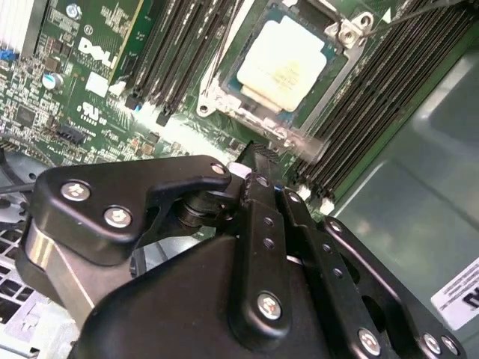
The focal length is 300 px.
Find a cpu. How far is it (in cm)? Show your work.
Location: (284, 63)
Opposite edges: (259, 102), (305, 28)
Span in pixels = sqrt((305 - 259)^2 + (102 - 28)^2) = 87 px
True span ≈ 4.9 cm
Distance from the camera = focal length * true span / span in pixels = 300 * 4.9 / 87 = 16.9 cm
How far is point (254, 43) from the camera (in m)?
0.17
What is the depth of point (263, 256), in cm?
7.8
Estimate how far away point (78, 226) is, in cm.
6.5
